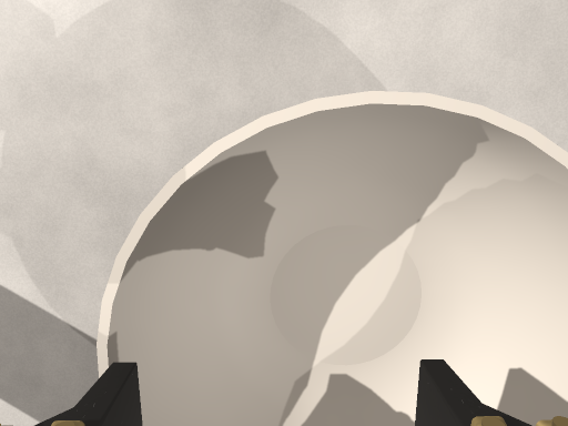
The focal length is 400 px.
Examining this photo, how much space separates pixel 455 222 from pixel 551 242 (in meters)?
0.03

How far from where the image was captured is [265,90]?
15.1 centimetres

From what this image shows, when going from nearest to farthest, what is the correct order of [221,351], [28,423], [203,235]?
[203,235] → [221,351] → [28,423]

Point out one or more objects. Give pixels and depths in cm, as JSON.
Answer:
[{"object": "bowl", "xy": [348, 269], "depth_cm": 16.2}]

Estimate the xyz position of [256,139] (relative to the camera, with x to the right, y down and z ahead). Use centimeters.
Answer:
(-0.7, -2.0, 10.7)

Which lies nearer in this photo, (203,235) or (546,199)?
(546,199)

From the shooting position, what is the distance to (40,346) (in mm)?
176

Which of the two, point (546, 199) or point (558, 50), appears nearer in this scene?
point (546, 199)

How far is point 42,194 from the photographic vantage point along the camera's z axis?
16.1cm

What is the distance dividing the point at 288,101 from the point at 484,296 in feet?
0.35

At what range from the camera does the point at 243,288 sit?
0.16 metres

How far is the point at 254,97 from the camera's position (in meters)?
0.15

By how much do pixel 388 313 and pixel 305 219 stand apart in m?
0.05

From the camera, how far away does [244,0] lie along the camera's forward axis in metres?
0.14

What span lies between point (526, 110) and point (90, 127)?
167mm

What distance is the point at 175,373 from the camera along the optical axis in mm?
144

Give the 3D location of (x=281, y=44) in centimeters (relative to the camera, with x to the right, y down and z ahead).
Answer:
(-0.1, -6.2, 14.7)

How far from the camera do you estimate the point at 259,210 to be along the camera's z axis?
0.15 metres
